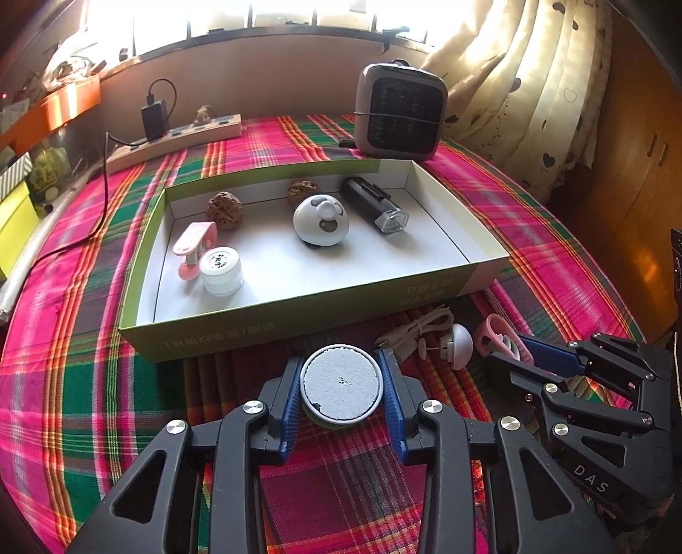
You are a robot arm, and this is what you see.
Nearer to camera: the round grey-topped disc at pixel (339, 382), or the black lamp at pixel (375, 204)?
round grey-topped disc

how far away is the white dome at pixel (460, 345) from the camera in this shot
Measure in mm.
125

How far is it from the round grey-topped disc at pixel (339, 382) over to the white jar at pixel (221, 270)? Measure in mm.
95

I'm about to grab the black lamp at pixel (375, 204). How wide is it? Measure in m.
0.027

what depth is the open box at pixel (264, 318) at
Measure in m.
0.119

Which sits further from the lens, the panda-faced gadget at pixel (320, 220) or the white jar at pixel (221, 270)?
panda-faced gadget

